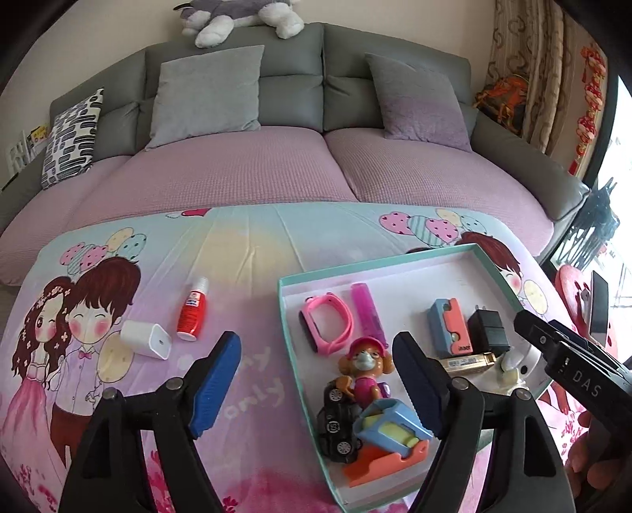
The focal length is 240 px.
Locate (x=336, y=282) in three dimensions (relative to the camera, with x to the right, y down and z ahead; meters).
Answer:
(0.024, 0.012, 0.271)

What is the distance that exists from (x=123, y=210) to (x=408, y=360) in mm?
560

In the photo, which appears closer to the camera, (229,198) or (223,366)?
(223,366)

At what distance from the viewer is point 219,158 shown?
0.51m

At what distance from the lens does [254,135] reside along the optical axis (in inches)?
24.81

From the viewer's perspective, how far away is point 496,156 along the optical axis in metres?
0.74

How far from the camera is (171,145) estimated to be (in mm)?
594

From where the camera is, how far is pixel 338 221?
36.0 cm

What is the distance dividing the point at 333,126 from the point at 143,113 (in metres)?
0.80

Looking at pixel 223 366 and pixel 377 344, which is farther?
pixel 377 344

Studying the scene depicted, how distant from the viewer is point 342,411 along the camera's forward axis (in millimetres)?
160

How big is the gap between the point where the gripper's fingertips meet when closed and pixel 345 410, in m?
0.08

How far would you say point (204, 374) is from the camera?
7.7 cm

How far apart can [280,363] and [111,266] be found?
0.29 m

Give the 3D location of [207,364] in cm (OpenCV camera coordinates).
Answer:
(-4.2, 3.6, 8.3)

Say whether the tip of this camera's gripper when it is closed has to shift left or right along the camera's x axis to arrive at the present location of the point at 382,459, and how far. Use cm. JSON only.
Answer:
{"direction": "right", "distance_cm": 5.0}

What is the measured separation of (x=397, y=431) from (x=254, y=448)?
0.12m

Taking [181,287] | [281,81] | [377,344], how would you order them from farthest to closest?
[281,81] → [181,287] → [377,344]

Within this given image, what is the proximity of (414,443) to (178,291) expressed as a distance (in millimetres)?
289

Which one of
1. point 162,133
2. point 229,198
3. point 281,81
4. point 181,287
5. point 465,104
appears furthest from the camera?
point 465,104

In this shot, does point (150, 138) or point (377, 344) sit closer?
point (377, 344)

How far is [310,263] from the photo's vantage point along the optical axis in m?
0.30

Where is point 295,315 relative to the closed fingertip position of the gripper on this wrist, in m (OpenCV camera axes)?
(-0.020, 0.010, 0.118)

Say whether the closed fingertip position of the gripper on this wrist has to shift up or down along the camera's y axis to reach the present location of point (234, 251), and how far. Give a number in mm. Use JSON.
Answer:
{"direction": "up", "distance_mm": 61}

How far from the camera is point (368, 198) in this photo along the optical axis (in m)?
0.48

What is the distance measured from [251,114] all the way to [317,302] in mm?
709

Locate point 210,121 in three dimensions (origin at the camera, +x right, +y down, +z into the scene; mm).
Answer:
(-330, -477, 609)
